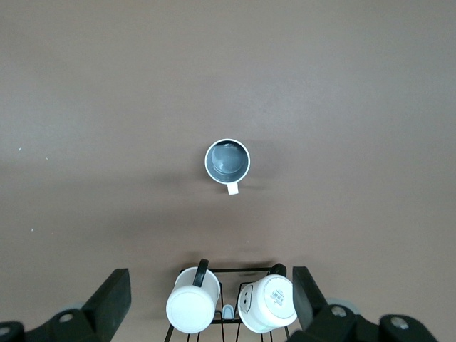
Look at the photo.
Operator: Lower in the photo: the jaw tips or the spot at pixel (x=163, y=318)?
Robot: In the photo, the spot at pixel (x=163, y=318) appears lower than the jaw tips.
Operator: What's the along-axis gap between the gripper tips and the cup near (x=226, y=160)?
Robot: About 43.7cm, forward only.
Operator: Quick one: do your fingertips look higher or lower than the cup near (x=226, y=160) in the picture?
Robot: The fingertips are lower in the picture.
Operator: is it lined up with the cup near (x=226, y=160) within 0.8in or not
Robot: No
